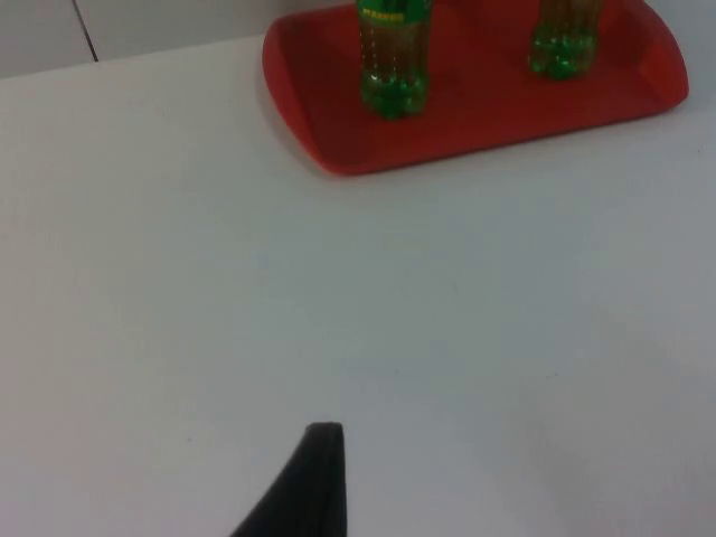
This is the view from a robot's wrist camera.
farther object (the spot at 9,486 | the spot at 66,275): the spot at 66,275
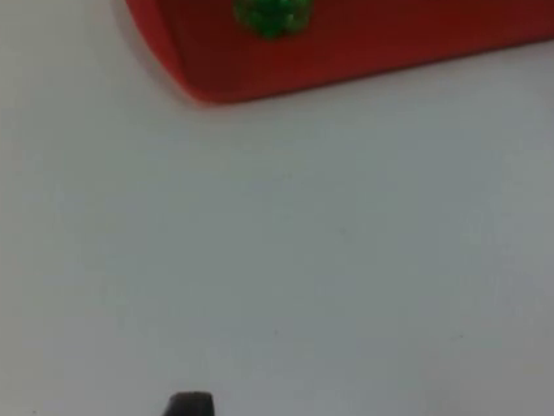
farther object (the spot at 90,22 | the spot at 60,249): the spot at 90,22
